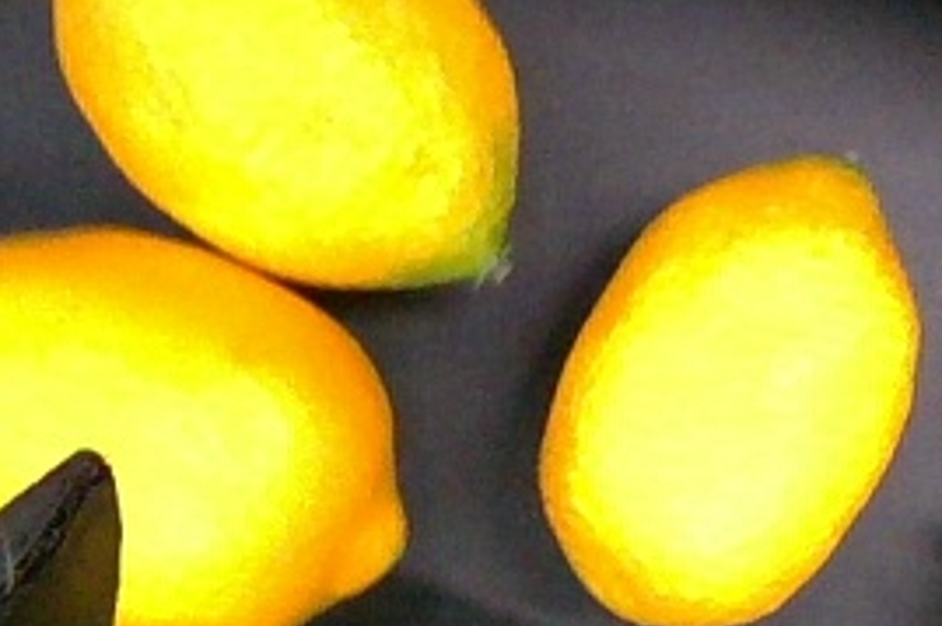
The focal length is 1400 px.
[request] How wide does the lemon measure, in inches?
[reply] ~2.0in.
[request] What's the depth to the lemon, in inches?
[reply] ~8.2in.
[request] Please, the length of the lemon, in inches?
[reply] ~3.2in.
